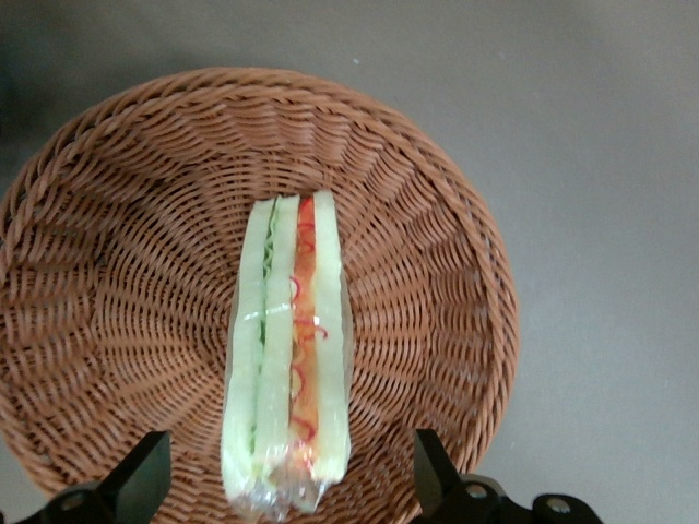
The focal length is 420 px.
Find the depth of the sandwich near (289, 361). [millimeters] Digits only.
198
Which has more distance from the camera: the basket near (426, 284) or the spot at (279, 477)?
basket near (426, 284)
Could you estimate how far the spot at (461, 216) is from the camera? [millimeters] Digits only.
231
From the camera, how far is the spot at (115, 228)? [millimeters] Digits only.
246
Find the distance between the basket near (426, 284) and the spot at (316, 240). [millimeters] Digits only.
84
